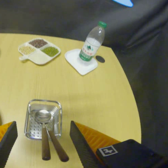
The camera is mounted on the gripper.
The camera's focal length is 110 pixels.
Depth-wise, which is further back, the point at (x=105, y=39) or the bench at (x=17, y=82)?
The point at (x=105, y=39) is the more distant one.
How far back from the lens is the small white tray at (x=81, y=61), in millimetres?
The small white tray at (x=81, y=61) sits about 477 millimetres away.
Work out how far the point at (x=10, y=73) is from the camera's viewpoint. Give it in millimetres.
Maybe 343 millimetres.
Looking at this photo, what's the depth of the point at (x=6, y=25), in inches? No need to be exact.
Maybe 18 inches.
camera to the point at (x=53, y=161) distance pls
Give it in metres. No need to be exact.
Approximately 0.23 metres.
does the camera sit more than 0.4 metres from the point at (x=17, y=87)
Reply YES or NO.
NO
